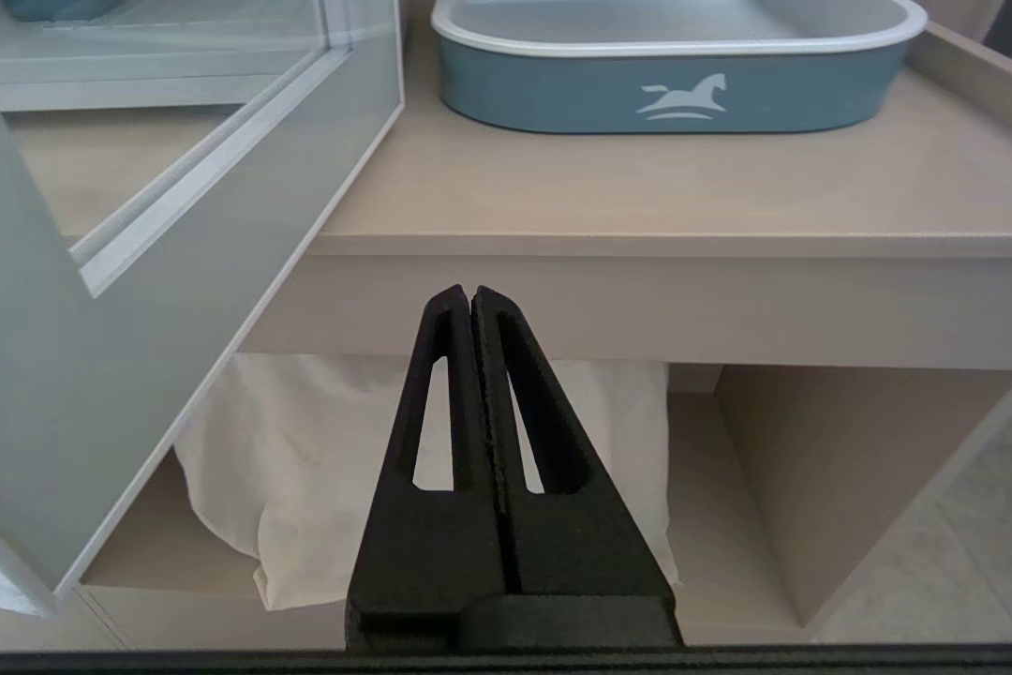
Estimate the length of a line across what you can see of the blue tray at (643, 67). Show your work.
Actual span ~ 31.0 cm
Edge pixels: (439, 67), (900, 67)
Span in pixels = 900 - 439 = 461 px
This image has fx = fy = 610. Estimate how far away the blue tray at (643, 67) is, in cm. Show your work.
Depth = focal length * actual span / span in pixels = 610 * 31.0 / 461 = 41.0 cm
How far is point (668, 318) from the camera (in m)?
0.373
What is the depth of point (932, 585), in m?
1.040
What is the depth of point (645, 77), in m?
0.397
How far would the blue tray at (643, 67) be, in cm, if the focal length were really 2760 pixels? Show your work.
Depth = focal length * actual span / span in pixels = 2760 * 31.0 / 461 = 185.6 cm
